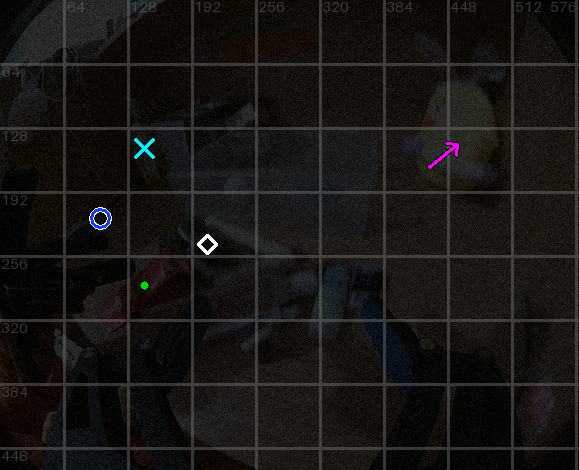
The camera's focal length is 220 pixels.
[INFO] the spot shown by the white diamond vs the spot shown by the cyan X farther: the spot shown by the cyan X
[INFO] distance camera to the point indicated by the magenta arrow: 20.7 centimetres
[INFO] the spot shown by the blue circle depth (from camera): 38.4 centimetres
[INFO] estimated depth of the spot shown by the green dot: 20.6 centimetres
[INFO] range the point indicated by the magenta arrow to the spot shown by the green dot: 41.6 centimetres
